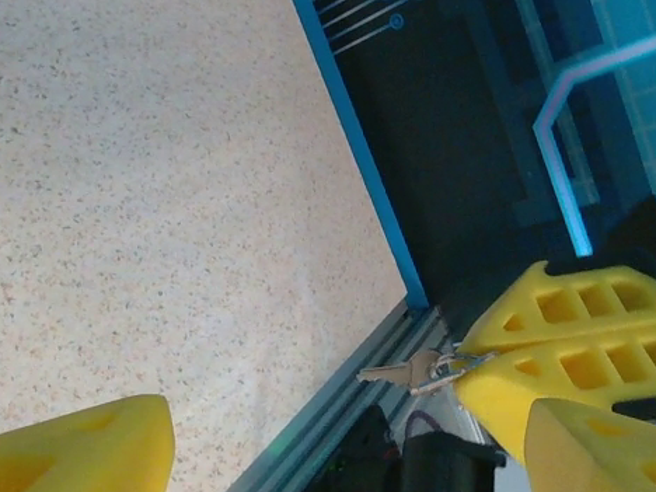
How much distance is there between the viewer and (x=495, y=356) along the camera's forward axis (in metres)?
0.14

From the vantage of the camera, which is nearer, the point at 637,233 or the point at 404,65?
the point at 637,233

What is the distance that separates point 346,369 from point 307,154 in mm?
231

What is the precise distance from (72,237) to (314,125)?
12.97 inches

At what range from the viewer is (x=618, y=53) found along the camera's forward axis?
1.803 feet

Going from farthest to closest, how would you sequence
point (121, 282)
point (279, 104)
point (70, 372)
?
point (279, 104) > point (121, 282) > point (70, 372)

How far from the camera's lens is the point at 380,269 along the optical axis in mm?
660

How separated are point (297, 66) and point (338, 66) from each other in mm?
109

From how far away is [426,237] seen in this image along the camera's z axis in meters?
0.73

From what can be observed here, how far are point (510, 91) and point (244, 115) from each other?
12.17 inches

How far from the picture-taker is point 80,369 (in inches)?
13.59

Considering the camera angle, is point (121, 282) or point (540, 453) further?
point (121, 282)

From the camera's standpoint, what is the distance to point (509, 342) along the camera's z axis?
14.3 cm

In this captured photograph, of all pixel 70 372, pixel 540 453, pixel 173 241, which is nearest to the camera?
pixel 540 453

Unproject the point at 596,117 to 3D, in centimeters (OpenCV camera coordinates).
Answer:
(29.2, -14.0, 57.9)

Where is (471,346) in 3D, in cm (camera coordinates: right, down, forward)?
(3.8, 2.7, 14.4)

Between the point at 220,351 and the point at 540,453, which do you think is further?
the point at 220,351

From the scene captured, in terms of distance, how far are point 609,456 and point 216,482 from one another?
38.4 cm

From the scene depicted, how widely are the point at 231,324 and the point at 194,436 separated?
0.09m

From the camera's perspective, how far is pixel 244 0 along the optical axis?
1.861ft

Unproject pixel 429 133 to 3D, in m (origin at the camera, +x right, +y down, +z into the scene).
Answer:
(0.128, -0.142, 0.681)

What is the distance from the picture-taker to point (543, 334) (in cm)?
14.5

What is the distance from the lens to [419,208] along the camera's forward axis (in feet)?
2.37
